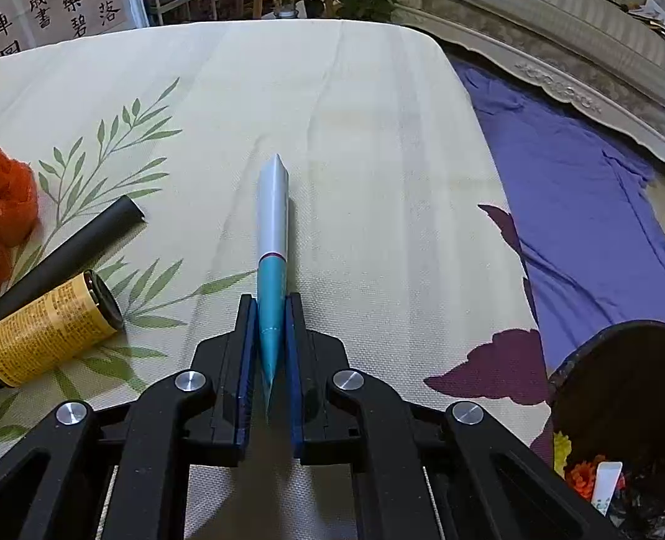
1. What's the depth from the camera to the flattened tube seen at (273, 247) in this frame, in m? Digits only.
0.13
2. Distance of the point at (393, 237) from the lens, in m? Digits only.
0.15
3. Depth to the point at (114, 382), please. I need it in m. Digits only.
0.11
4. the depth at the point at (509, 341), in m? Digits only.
0.13
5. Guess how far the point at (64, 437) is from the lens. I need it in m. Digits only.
0.06
